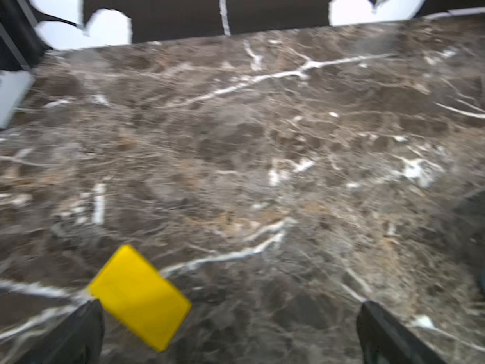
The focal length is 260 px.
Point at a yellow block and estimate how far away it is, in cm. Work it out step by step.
Pixel: (139, 301)
Endpoints: (104, 266), (178, 328)
Apparent size = √((178 − 104)² + (328 − 266)²) = 97 px
Actual size ≈ 5.8 cm
Depth = focal length × actual size ÷ apparent size = 260 × 5.8 ÷ 97 = 15.5 cm
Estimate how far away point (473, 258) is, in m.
0.17
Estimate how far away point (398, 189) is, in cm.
20.9
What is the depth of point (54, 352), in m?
0.07
